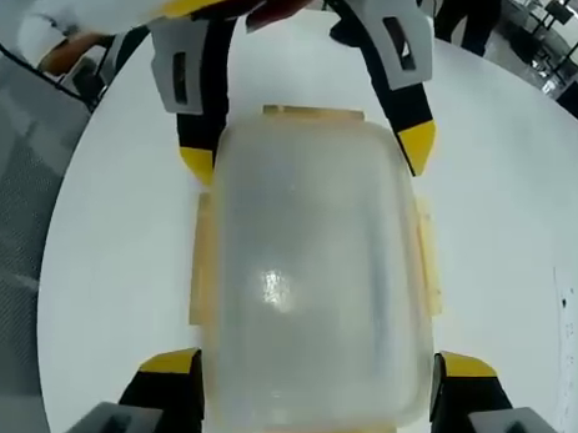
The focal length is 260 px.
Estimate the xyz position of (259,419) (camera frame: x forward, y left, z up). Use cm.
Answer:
(10.9, 1.9, -10.8)

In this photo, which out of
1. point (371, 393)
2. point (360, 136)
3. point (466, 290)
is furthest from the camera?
point (466, 290)

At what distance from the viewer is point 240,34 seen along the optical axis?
30.7cm

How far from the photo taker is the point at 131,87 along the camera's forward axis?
0.849 feet

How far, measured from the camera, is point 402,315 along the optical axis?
0.441 feet

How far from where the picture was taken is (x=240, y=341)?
127mm

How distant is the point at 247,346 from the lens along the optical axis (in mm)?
127

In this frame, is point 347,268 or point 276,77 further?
point 276,77

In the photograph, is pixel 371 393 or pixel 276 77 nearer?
pixel 371 393

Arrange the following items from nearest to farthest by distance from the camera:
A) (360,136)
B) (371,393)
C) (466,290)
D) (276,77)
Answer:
(371,393) → (360,136) → (466,290) → (276,77)

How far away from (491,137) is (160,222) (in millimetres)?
387

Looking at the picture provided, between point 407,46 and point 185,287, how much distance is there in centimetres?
19.2

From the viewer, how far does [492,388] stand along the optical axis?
0.052m

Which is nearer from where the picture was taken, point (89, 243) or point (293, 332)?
point (293, 332)

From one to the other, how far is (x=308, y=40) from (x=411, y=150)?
28.2cm

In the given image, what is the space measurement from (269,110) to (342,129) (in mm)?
45

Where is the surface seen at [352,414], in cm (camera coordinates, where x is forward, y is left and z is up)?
(11.1, -3.2, -10.9)

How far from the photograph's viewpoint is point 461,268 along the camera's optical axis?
0.614ft

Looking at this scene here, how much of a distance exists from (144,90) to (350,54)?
265 millimetres

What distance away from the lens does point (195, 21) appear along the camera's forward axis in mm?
79

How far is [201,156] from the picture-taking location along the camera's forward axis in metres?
0.137

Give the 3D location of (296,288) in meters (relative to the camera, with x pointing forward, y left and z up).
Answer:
(0.139, -0.004, -0.039)

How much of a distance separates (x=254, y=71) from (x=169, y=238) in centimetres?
20.5
